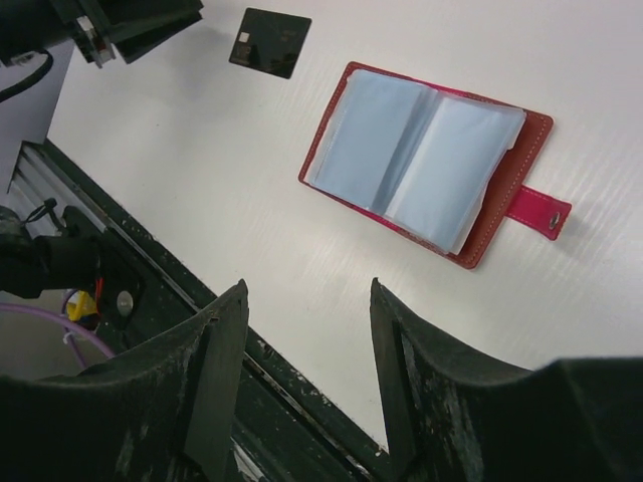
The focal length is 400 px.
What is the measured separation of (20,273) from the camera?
39.0 cm

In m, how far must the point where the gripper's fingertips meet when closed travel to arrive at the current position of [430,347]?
0.069

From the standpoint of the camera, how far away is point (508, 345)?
0.800 feet

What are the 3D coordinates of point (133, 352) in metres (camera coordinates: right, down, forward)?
(-0.043, 0.024, 0.087)

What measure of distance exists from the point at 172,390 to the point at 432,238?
0.208 meters

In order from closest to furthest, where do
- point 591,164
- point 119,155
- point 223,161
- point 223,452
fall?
point 223,452
point 591,164
point 223,161
point 119,155

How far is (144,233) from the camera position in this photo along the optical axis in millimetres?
445

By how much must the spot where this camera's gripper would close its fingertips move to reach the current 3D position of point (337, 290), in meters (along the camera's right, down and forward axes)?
(0.016, 0.018, 0.161)

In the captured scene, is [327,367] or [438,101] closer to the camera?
[438,101]

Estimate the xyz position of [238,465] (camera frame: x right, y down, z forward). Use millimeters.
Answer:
(-77, 200, 352)

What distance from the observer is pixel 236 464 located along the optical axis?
1.159 ft

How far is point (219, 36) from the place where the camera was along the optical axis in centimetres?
39.6

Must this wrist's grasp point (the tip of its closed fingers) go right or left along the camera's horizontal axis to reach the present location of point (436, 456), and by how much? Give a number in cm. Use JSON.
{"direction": "right", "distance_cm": 2.5}

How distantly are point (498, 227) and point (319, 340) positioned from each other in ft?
0.521

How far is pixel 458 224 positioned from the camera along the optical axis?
0.245 m

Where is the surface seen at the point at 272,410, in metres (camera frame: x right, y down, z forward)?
(-0.044, 0.144, 0.338)

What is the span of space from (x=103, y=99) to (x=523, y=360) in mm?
548

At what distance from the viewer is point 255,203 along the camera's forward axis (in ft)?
1.177

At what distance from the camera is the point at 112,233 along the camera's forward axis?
1.562ft

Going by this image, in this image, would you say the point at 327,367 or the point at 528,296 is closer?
the point at 528,296

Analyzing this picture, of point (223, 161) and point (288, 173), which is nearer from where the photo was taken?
point (288, 173)

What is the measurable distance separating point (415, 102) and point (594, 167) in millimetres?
117

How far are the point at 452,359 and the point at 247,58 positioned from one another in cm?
36.9

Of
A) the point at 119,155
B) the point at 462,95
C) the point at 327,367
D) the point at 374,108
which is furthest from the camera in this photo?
the point at 119,155

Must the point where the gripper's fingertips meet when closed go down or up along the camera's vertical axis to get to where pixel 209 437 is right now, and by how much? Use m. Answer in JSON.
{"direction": "down", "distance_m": 0.030}

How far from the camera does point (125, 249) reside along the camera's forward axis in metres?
0.459

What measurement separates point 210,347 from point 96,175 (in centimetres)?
49.3
